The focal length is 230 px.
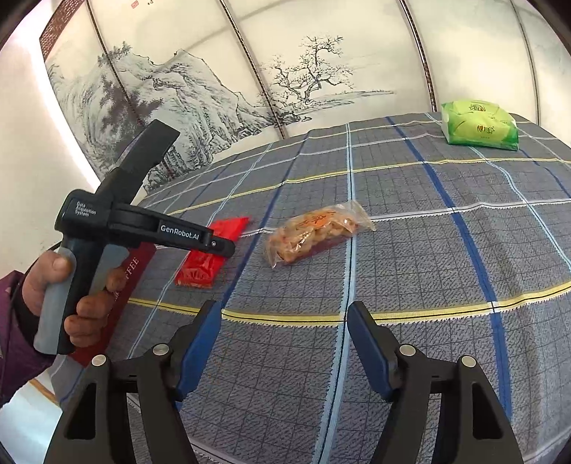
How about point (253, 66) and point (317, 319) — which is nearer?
point (317, 319)

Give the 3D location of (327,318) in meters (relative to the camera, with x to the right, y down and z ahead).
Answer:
(0.029, 0.058, 0.146)

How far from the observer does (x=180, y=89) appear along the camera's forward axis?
62.5 cm

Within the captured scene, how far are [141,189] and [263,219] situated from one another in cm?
94.2

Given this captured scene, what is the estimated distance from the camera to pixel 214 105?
2.176 ft

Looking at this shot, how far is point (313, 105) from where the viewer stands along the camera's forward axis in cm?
61.7

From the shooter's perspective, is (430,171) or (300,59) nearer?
(430,171)

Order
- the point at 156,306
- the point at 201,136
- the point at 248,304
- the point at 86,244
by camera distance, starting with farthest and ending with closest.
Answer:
the point at 201,136 → the point at 156,306 → the point at 248,304 → the point at 86,244

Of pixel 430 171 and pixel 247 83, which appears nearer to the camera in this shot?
pixel 430 171

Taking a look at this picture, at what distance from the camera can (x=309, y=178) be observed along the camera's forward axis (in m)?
0.326

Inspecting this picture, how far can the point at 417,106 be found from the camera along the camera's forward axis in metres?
0.518

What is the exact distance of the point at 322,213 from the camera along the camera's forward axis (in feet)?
0.687

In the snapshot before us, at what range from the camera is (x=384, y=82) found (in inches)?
20.04

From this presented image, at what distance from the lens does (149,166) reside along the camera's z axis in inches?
5.88

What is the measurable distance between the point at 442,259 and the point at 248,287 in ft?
0.538

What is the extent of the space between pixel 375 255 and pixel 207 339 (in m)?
0.141

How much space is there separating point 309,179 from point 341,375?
0.860 feet

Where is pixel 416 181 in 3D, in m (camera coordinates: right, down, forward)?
(0.153, -0.061, 0.232)

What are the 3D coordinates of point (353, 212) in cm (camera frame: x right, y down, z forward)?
(6.5, -1.9, 21.1)

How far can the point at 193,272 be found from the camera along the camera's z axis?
223 millimetres

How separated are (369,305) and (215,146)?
784 millimetres

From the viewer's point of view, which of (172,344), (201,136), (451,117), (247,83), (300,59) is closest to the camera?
(172,344)

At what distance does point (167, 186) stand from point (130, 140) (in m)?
0.350
